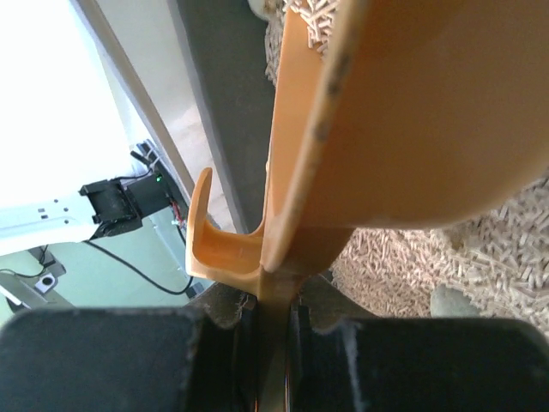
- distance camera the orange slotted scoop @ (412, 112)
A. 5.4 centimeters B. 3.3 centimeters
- A
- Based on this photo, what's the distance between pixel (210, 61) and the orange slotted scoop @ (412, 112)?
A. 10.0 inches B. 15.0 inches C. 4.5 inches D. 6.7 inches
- C
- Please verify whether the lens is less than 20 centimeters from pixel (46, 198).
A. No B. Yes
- A
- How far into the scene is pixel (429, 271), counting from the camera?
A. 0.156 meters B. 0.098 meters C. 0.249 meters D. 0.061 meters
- A
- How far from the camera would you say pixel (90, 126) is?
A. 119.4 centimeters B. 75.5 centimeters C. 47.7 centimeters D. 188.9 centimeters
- B
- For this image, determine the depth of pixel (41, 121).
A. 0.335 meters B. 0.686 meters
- B
